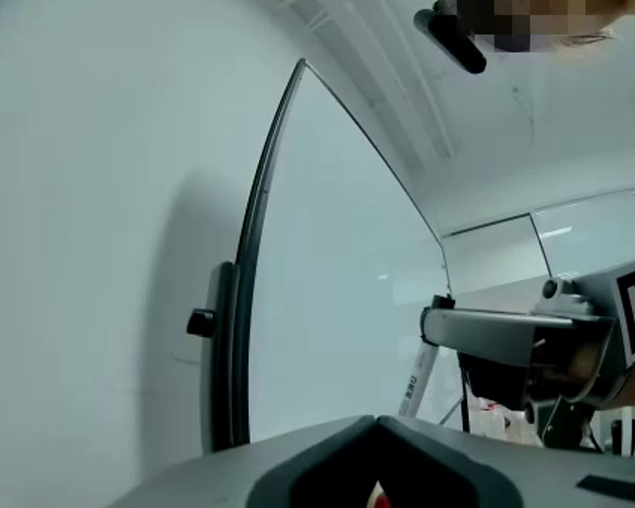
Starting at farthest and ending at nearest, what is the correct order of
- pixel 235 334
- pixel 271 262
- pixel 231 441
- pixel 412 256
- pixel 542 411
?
pixel 412 256 → pixel 271 262 → pixel 235 334 → pixel 231 441 → pixel 542 411

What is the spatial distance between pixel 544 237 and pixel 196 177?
233.2 cm

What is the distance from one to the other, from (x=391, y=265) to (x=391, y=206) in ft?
0.70

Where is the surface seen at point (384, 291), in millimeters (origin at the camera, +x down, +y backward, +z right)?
(79, -467, 141)

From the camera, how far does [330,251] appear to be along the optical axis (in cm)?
36.0

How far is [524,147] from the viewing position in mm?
1750

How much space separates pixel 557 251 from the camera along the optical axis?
48.58 inches

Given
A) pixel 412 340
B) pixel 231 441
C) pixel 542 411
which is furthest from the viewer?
pixel 412 340

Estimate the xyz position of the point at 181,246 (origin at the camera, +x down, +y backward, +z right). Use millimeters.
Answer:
(-24, -471, -282)

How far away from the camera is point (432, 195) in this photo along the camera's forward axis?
7.719 feet

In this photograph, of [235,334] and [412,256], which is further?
[412,256]

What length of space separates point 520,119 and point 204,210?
119.24 inches

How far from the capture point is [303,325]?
10.60 inches

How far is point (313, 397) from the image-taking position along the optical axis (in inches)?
9.34

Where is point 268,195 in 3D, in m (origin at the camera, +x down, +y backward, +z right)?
(-0.072, -0.289, -0.060)

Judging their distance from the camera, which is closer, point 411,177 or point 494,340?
point 494,340

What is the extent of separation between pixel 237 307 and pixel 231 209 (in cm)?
44.2

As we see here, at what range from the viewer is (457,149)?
2306 mm

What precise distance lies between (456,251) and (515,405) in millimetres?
2216

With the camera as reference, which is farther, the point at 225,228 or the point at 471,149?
the point at 471,149

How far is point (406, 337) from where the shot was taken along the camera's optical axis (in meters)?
0.49

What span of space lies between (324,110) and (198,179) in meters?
0.32

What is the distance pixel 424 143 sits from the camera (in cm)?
219.2
